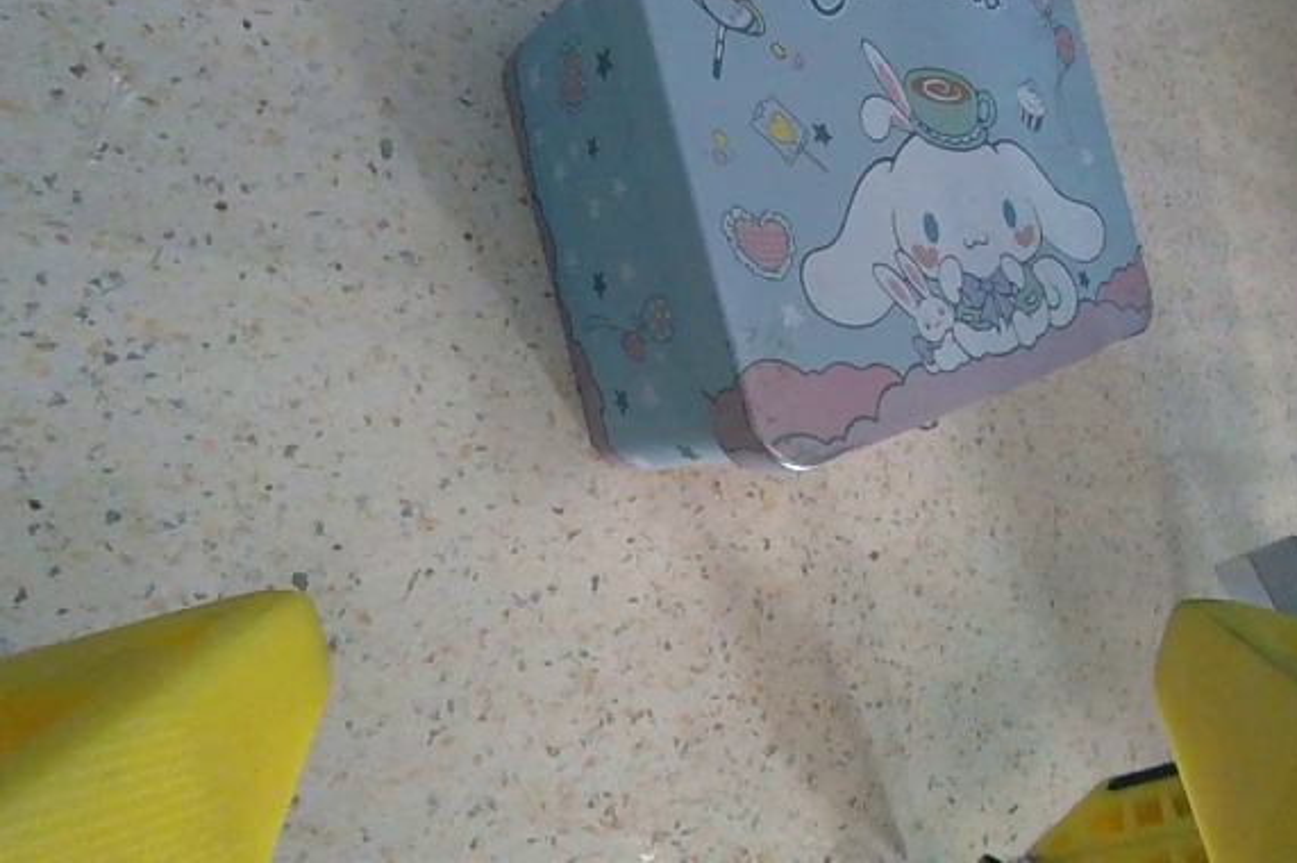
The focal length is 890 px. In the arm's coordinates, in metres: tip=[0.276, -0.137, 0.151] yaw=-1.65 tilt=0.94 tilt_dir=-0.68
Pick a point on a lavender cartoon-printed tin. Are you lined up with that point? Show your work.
Lavender cartoon-printed tin: pixel (834, 216)
Going straight down, the gripper lands at: (366, 590)
Gap right in the image ≈ 0.076 m
Gap up in the image ≈ 0.084 m
Image right, in the arm's axes = (cos(yaw), sin(yaw)) = (cos(-1.65), sin(-1.65)) = (-0.079, -0.997)
Image up, in the arm's axes = (-sin(yaw), cos(yaw)) = (0.997, -0.079)
Move = gap right × image right + gap up × image up = 0.076 × (-0.079, -0.997) + 0.084 × (0.997, -0.079) = (0.078, -0.082) m
Target = tip + move = (0.276, -0.137) + (0.078, -0.082) = (0.354, -0.219) m
Length of the move = √(0.078² + (-0.082)²) = 0.113 m
Lined up (within 0.02 m)? 0.113 ≥ 0.02, so no
